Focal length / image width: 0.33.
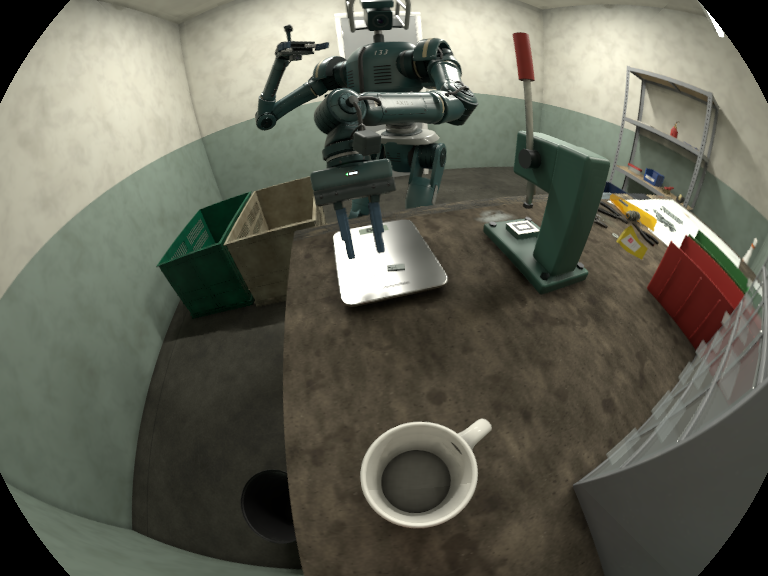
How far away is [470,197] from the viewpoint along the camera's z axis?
7.772ft

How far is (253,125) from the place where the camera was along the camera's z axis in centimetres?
218.2

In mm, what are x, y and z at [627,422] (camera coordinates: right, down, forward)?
(314, 174, 191)

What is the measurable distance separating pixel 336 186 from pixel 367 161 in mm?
54

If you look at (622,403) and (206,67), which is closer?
(622,403)

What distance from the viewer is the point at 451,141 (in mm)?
2819

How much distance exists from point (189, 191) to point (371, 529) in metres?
2.801

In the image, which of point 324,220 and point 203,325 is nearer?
point 203,325

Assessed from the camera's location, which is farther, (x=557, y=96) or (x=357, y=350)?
(x=557, y=96)

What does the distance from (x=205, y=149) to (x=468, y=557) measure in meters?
3.486

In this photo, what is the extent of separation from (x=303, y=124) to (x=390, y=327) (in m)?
2.863

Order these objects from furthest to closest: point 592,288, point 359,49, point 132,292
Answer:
1. point 132,292
2. point 359,49
3. point 592,288

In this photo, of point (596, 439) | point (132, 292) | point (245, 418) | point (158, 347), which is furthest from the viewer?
point (158, 347)

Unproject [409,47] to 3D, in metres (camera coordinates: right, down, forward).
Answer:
(0.082, -0.774, 0.566)

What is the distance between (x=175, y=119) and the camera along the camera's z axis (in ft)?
4.930

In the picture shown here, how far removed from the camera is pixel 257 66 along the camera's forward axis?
1742 millimetres

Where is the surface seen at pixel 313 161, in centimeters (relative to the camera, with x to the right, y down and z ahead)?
(-81.9, -147.0, 266.2)

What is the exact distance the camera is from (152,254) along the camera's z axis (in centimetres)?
132.2

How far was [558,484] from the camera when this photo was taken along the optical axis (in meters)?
0.170

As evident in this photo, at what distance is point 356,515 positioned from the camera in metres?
0.181

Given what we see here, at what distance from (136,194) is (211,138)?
56.71 inches

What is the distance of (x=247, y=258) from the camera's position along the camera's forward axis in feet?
4.141

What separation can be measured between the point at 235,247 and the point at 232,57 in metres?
2.376
